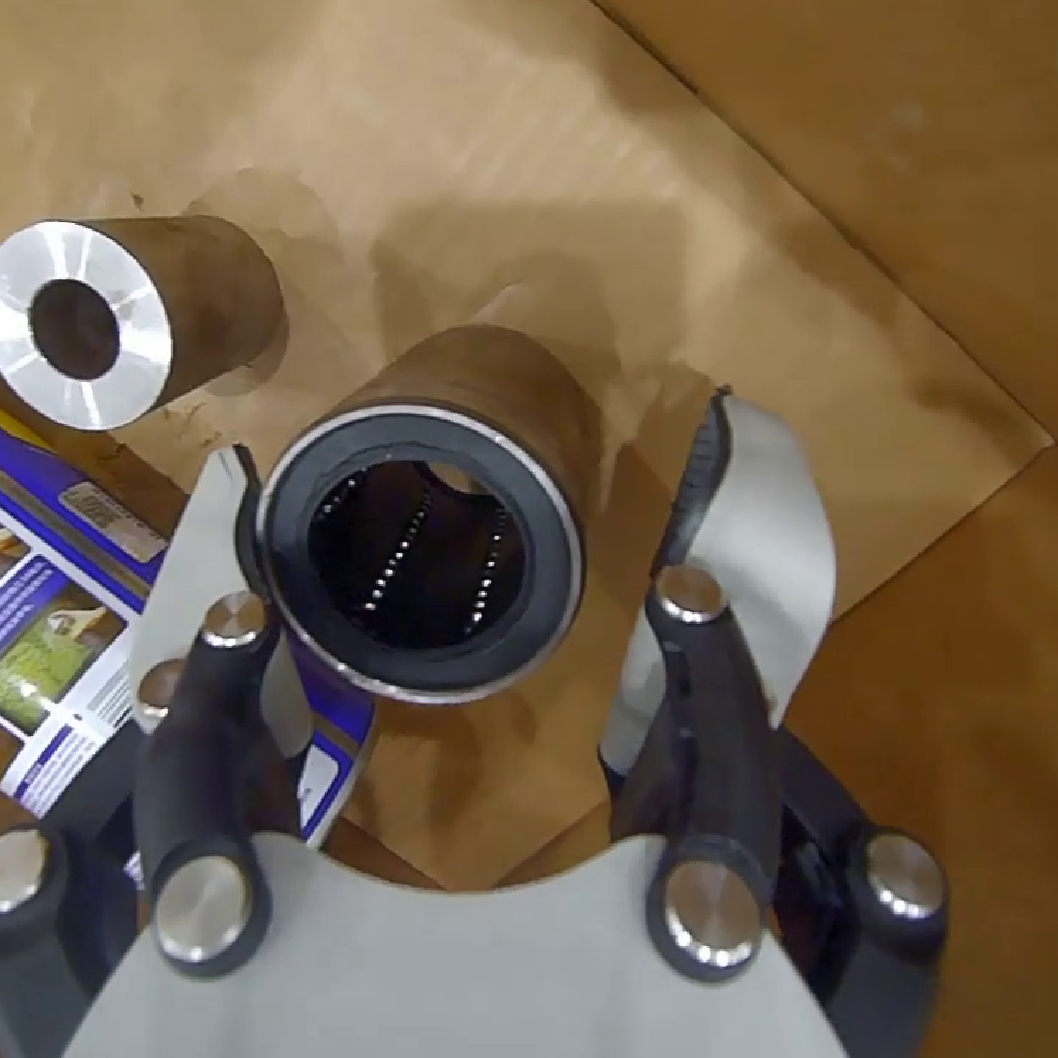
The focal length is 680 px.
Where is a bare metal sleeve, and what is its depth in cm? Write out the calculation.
Position in the image: (122, 320)
Endpoints: (128, 218), (135, 422)
Apparent size = sqrt((135 - 128)**2 + (422 - 218)**2) = 204 px
Physical size ~ 3.7 cm
Distance from the camera = focal length * physical size / apparent size = 680 * 3.7 / 204 = 12.3 cm
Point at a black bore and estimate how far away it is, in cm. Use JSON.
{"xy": [425, 557], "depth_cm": 12.3}
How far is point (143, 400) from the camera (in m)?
0.12
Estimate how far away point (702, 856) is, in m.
0.06
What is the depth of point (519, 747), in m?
0.20
